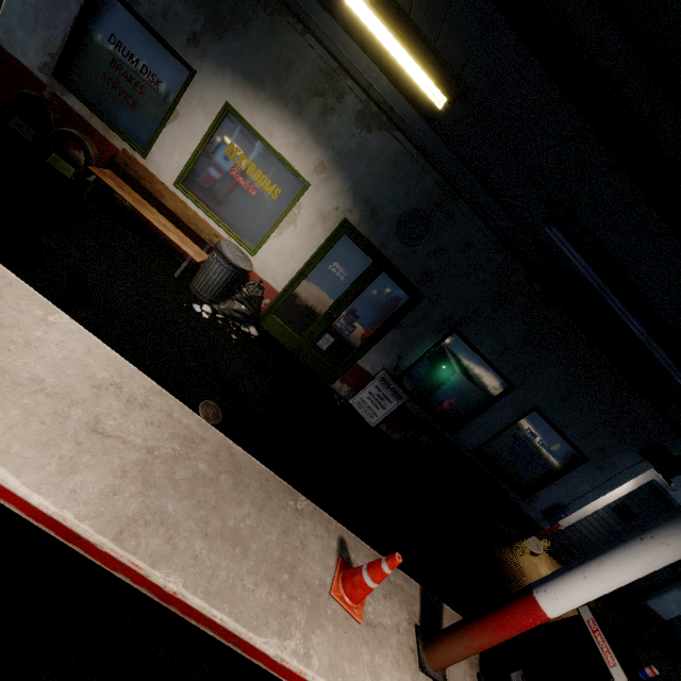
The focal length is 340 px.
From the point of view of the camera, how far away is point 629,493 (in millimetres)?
8328

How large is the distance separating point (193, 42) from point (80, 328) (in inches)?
180

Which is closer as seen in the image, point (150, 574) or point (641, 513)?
point (150, 574)

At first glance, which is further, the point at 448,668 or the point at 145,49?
the point at 145,49

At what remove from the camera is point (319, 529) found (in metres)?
3.75

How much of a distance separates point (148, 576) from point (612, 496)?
10.0 m

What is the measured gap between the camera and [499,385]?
21.5 ft

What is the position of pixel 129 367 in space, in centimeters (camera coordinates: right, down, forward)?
(-215, 28, 346)

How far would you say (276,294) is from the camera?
6.24 metres

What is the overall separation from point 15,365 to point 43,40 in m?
5.68

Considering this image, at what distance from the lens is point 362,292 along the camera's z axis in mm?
6168

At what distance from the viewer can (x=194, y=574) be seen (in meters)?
2.56

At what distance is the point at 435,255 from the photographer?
227 inches

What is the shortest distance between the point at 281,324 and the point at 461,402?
3.86 m

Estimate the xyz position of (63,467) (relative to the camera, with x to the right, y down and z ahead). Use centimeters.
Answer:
(-199, 91, 245)

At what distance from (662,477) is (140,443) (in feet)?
31.7

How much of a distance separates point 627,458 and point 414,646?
598 centimetres

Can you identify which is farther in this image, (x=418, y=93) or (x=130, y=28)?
(x=130, y=28)

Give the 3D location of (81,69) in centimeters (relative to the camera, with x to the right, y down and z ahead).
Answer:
(-403, -422, 530)

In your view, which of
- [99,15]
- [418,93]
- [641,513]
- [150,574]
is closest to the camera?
[150,574]

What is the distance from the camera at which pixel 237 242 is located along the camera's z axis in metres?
5.95

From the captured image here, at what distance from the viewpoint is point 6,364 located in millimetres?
2662

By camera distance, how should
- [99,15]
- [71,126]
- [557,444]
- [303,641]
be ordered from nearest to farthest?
1. [303,641]
2. [99,15]
3. [71,126]
4. [557,444]
